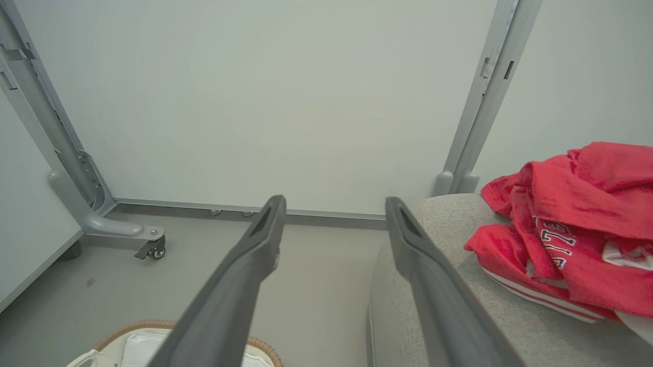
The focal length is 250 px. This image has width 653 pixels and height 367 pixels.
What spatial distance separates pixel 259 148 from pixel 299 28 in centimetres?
28.7

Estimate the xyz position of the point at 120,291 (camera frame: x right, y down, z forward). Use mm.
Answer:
(-500, 264, 587)

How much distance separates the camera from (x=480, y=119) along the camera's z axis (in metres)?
0.568

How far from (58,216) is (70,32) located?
0.419m

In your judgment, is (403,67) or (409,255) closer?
(409,255)

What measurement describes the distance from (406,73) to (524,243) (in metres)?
0.418

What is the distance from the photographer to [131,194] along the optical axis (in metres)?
0.737

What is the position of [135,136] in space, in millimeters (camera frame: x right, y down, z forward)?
(-489, -120, 628)

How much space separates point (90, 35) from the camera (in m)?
0.496

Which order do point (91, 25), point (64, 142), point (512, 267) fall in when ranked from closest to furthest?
point (512, 267), point (91, 25), point (64, 142)

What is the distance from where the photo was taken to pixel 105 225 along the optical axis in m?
0.631

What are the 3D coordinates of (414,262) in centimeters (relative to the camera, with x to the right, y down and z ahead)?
(2.7, 2.5, 7.7)

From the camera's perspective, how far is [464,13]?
0.458 metres

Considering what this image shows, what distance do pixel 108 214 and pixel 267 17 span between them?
810 mm

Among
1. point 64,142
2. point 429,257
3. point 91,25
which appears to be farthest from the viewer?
point 64,142

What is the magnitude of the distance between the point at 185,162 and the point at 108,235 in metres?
0.273

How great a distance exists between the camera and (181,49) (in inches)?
20.08

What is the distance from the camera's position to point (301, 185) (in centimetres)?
69.0

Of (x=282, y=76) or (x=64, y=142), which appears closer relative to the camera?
(x=282, y=76)

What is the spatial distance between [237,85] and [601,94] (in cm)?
80.1

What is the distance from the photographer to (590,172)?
0.214m

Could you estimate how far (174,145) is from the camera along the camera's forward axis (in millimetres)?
638
